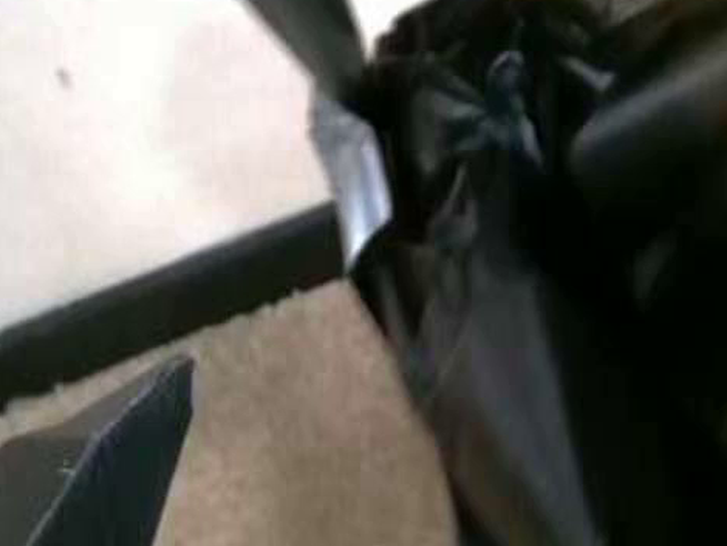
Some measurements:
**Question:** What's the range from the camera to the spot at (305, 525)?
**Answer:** The spot at (305, 525) sits about 452 mm away.

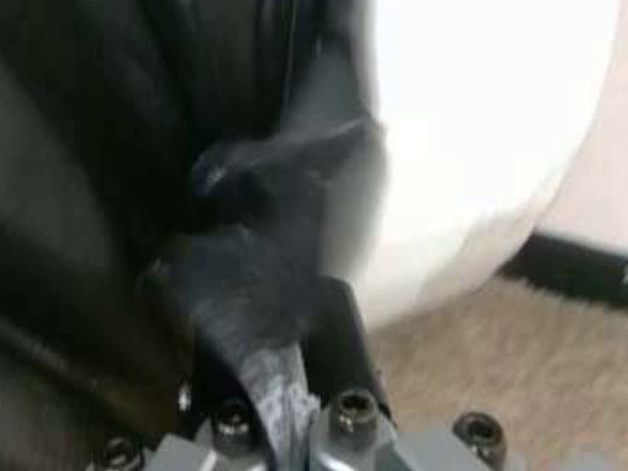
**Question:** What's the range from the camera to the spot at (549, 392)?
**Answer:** The spot at (549, 392) sits about 537 mm away.

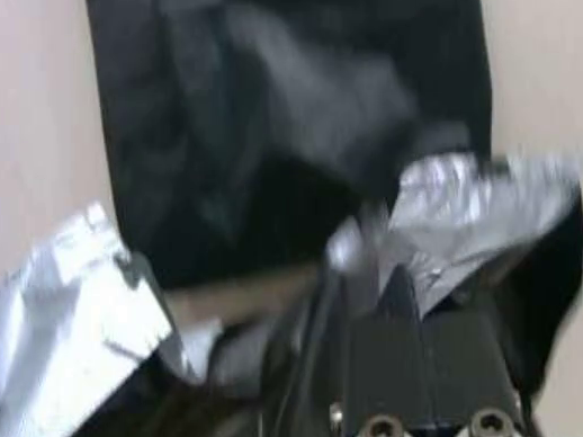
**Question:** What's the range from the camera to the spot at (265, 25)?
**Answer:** The spot at (265, 25) sits about 424 mm away.

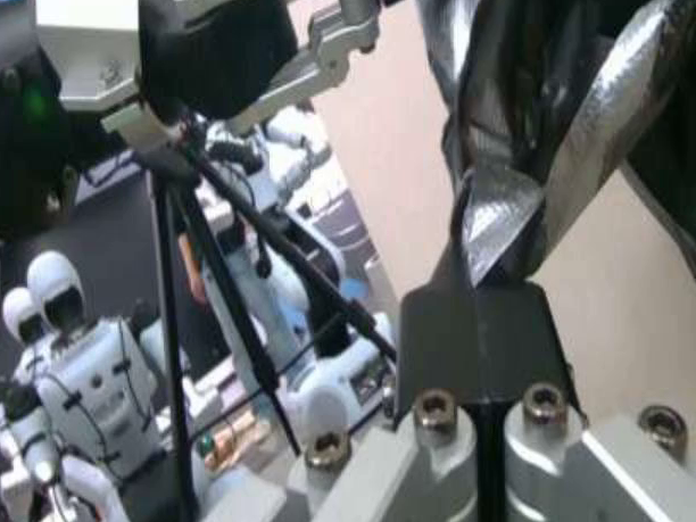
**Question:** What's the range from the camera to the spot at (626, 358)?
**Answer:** The spot at (626, 358) sits about 506 mm away.

